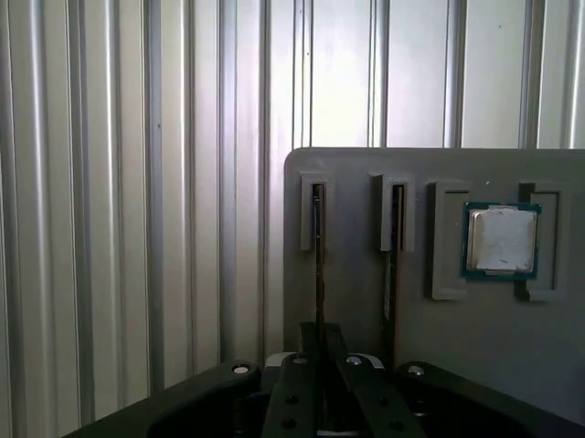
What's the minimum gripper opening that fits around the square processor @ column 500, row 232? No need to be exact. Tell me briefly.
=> About 3 cm, judging by the image.
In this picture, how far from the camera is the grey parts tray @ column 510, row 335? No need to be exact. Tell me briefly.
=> Somewhere near 18 cm.
